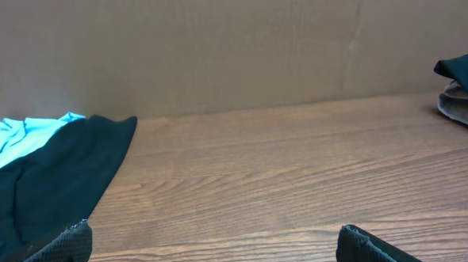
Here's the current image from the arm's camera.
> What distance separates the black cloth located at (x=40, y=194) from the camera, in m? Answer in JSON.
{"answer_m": 0.360}
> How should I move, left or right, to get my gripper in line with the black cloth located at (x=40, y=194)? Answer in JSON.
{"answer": "left"}
